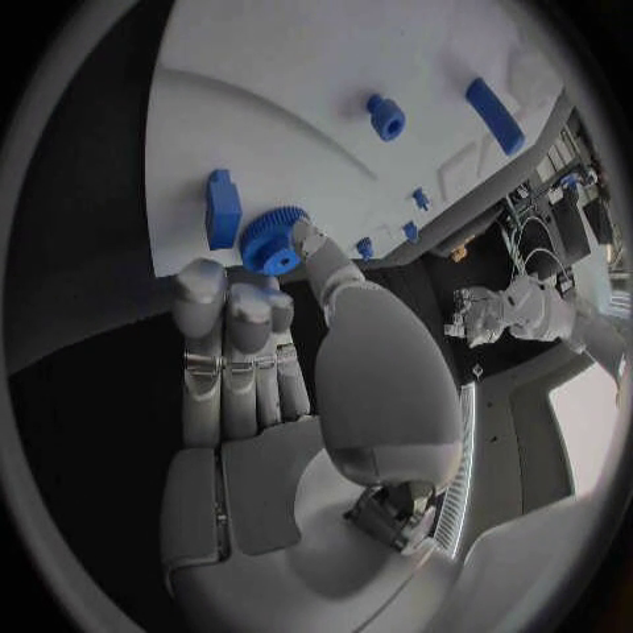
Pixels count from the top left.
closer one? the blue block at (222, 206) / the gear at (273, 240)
blue block
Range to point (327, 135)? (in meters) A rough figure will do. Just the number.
0.07
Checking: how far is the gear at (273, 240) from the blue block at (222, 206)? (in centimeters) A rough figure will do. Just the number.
6
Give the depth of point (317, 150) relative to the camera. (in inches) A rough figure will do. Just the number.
3
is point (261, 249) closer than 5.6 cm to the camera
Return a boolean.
False
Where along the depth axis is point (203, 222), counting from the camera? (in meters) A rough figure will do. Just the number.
0.09
